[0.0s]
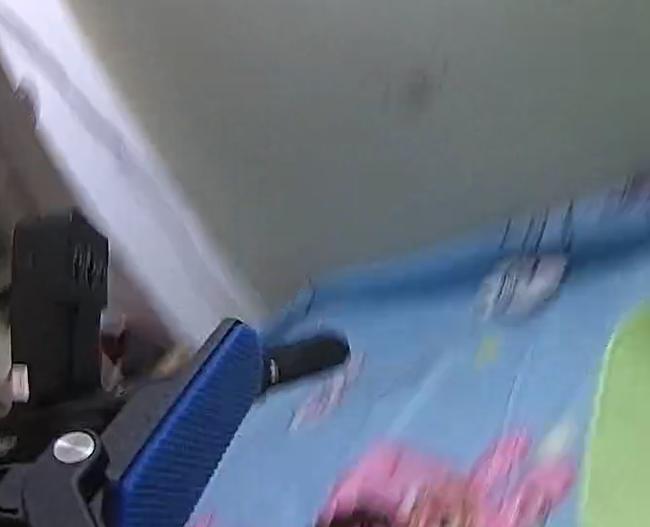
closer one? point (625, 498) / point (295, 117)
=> point (625, 498)
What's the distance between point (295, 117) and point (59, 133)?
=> about 46 cm
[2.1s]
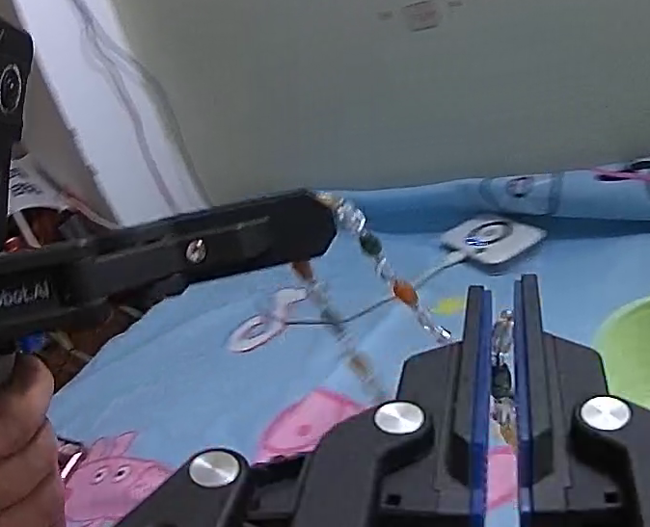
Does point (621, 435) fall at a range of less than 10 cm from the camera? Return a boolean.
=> true
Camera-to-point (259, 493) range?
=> about 8 cm
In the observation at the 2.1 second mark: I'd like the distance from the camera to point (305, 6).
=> about 55 cm
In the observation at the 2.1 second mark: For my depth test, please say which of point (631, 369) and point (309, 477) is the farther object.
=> point (631, 369)
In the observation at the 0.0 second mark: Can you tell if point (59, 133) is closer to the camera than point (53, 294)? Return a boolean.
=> false
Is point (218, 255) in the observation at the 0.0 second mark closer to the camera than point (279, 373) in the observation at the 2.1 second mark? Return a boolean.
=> false
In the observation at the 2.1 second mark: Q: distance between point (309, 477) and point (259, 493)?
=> about 1 cm
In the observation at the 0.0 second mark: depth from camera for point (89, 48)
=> about 92 cm
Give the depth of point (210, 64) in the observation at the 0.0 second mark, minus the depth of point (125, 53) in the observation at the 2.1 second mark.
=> -14 cm
